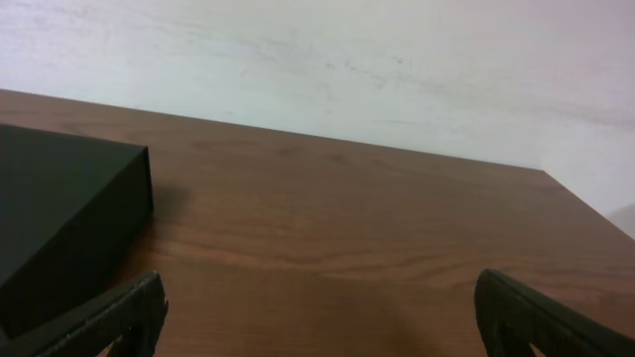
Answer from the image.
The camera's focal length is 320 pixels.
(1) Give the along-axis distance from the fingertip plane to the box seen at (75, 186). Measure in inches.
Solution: 5.9 in
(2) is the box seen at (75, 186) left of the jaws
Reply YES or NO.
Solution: YES
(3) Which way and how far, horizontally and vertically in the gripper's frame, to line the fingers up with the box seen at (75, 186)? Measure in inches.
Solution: left by 7.4 in and down by 1.6 in
